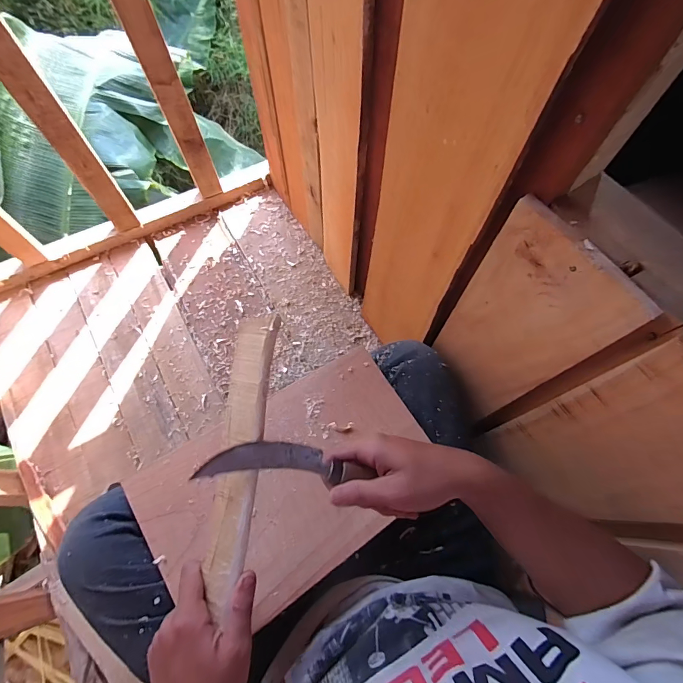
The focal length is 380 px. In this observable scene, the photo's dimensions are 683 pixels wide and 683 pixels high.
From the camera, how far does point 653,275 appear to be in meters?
0.276

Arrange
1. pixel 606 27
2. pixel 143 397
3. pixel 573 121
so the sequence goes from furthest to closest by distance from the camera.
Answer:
pixel 143 397 → pixel 573 121 → pixel 606 27

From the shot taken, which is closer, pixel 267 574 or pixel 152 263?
pixel 267 574

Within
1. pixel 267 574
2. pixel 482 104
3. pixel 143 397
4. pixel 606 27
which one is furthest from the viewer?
pixel 143 397

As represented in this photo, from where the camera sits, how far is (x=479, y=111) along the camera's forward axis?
30.5cm

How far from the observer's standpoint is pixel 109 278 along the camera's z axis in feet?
2.790

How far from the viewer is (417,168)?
1.354 ft

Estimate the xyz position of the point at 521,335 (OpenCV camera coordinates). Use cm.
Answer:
(18.9, -0.7, 39.8)

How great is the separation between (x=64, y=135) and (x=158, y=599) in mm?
739

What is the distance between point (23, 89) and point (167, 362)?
492mm

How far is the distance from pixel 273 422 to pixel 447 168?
0.340 m

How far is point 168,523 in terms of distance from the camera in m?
0.401

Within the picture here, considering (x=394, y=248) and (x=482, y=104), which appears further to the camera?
(x=394, y=248)

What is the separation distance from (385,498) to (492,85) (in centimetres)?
33.2

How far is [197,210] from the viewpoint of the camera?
906 millimetres

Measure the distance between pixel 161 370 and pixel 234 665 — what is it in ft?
1.908

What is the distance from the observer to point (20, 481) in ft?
2.198

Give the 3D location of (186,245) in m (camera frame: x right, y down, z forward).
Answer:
(-0.367, -0.226, 0.895)

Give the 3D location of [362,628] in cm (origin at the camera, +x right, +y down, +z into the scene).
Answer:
(2.2, 29.1, 38.2)

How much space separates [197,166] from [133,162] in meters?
0.819

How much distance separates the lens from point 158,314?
0.817m

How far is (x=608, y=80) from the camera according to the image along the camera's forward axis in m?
0.224

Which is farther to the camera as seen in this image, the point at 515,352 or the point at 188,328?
the point at 188,328
